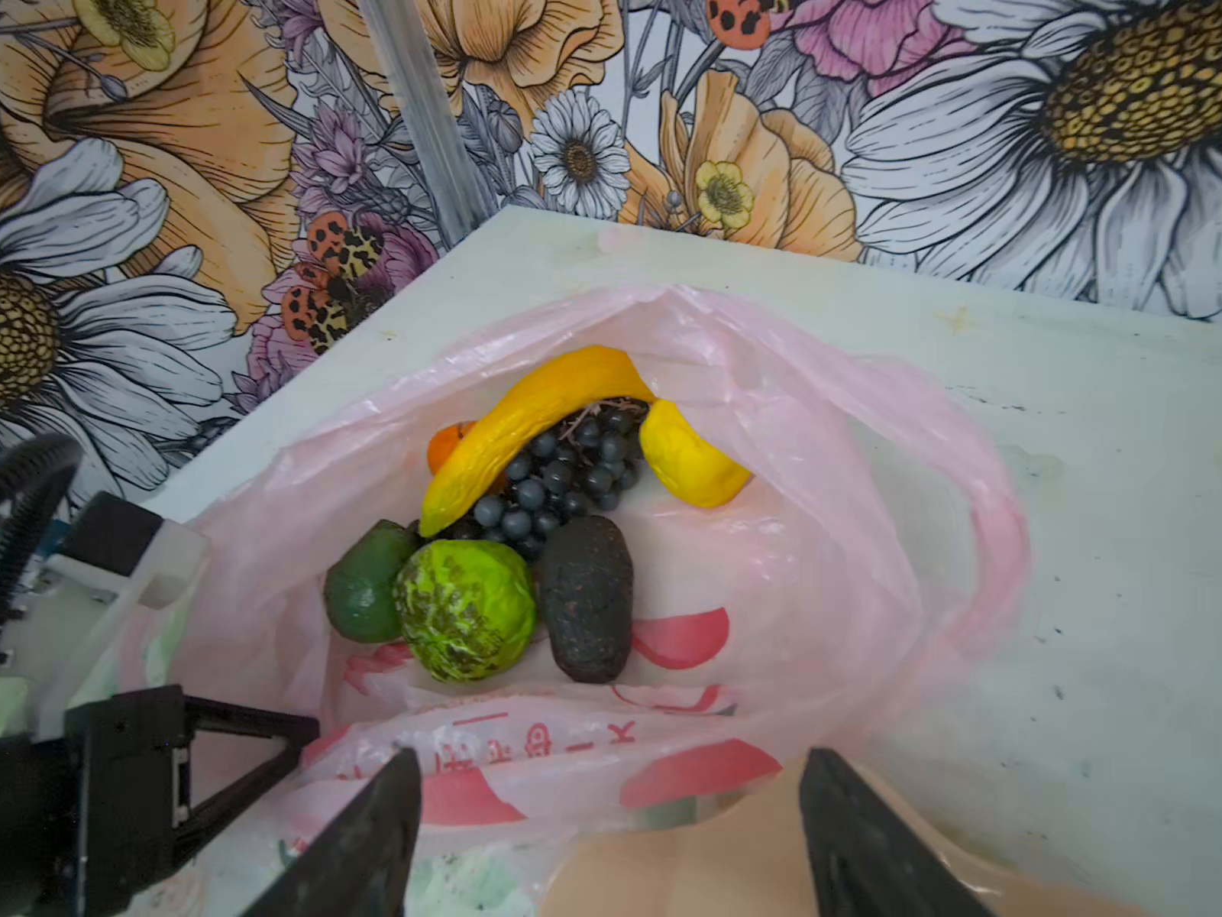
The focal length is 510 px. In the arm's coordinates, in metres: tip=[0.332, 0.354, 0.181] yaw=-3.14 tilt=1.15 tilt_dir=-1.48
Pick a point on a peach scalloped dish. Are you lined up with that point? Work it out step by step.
Peach scalloped dish: at (689, 873)
Spot straight below the gripper: (675, 844)
Offset right in the image ≈ 0.005 m
Offset up in the image ≈ -0.007 m
Image right, in the arm's axes = (cos(yaw), sin(yaw)) = (cos(-3.14), sin(-3.14)) = (-1.000, -0.002)
Image up, in the arm's axes = (-sin(yaw), cos(yaw)) = (0.002, -1.000)
Move = offset right * image right + offset up * image up = 0.005 * (-1.000, -0.002) + (-0.007) * (0.002, -1.000) = (-0.005, 0.007) m
Goal = tip + move = (0.332, 0.354) + (-0.005, 0.007) = (0.327, 0.361) m
Distance to move = sqrt((-0.005)^2 + 0.007^2) = 0.009 m
Lined up (within 0.02 m)? 0.009 < 0.02, so yes
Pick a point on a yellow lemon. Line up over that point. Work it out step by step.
Yellow lemon: at (689, 464)
Spot straight below the gripper: (675, 844)
Offset right in the image ≈ 0.019 m
Offset up in the image ≈ 0.177 m
Image right, in the arm's axes = (cos(yaw), sin(yaw)) = (cos(-3.14), sin(-3.14)) = (-1.000, -0.002)
Image up, in the arm's axes = (-sin(yaw), cos(yaw)) = (0.002, -1.000)
Move = offset right * image right + offset up * image up = 0.019 * (-1.000, -0.002) + 0.177 * (0.002, -1.000) = (-0.019, -0.177) m
Goal = tip + move = (0.332, 0.354) + (-0.019, -0.177) = (0.313, 0.177) m
Distance to move = sqrt((-0.019)^2 + (-0.177)^2) = 0.178 m
Already lined up (within 0.02 m)? 0.178 >= 0.02, so no
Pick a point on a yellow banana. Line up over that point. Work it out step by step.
Yellow banana: at (528, 416)
Spot straight below the gripper: (675, 844)
Offset right in the image ≈ -0.072 m
Offset up in the image ≈ 0.196 m
Image right, in the arm's axes = (cos(yaw), sin(yaw)) = (cos(-3.14), sin(-3.14)) = (-1.000, -0.002)
Image up, in the arm's axes = (-sin(yaw), cos(yaw)) = (0.002, -1.000)
Move = offset right * image right + offset up * image up = -0.072 * (-1.000, -0.002) + 0.196 * (0.002, -1.000) = (0.072, -0.196) m
Goal = tip + move = (0.332, 0.354) + (0.072, -0.196) = (0.404, 0.158) m
Distance to move = sqrt(0.072^2 + (-0.196)^2) = 0.209 m
Already lined up (within 0.02 m)? 0.209 >= 0.02, so no
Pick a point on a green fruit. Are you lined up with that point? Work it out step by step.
Green fruit: at (362, 582)
Spot straight below the gripper: (675, 844)
Offset right in the image ≈ -0.167 m
Offset up in the image ≈ 0.116 m
Image right, in the arm's axes = (cos(yaw), sin(yaw)) = (cos(-3.14), sin(-3.14)) = (-1.000, -0.002)
Image up, in the arm's axes = (-sin(yaw), cos(yaw)) = (0.002, -1.000)
Move = offset right * image right + offset up * image up = -0.167 * (-1.000, -0.002) + 0.116 * (0.002, -1.000) = (0.167, -0.116) m
Goal = tip + move = (0.332, 0.354) + (0.167, -0.116) = (0.499, 0.238) m
Distance to move = sqrt(0.167^2 + (-0.116)^2) = 0.203 m
Lined up (within 0.02 m)? 0.203 >= 0.02, so no
